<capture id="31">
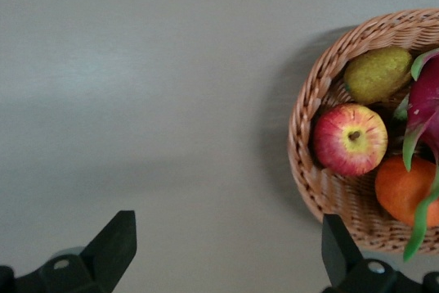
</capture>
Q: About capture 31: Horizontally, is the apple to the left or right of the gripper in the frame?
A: Right
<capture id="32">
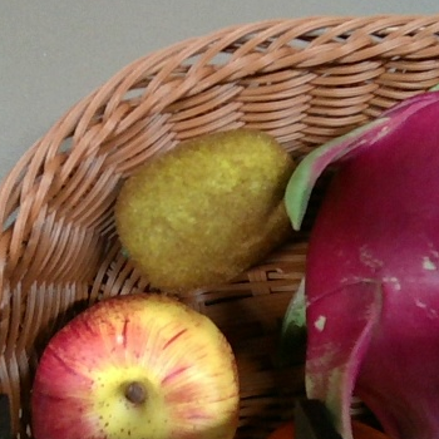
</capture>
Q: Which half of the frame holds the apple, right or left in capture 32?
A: Left
